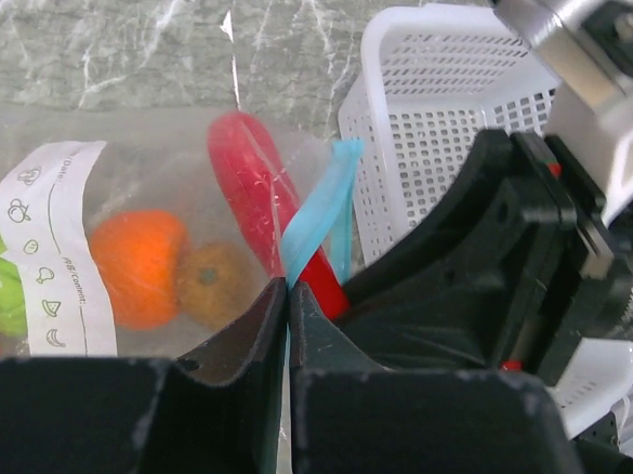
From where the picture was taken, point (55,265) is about 20.4 centimeters away.
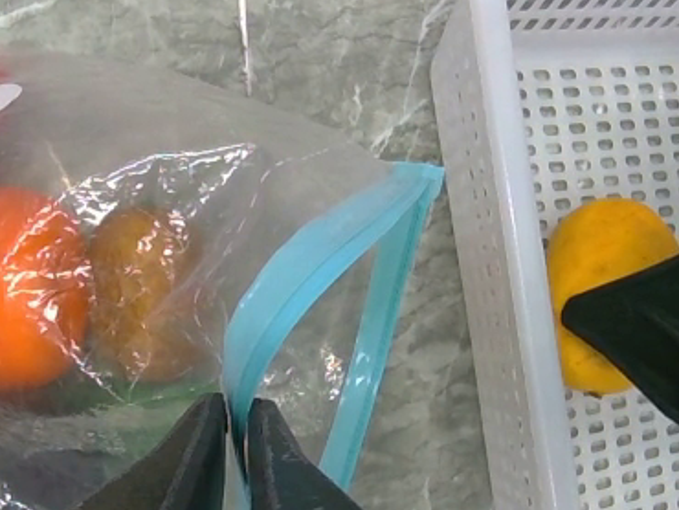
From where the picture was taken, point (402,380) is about 34.0 centimeters away.
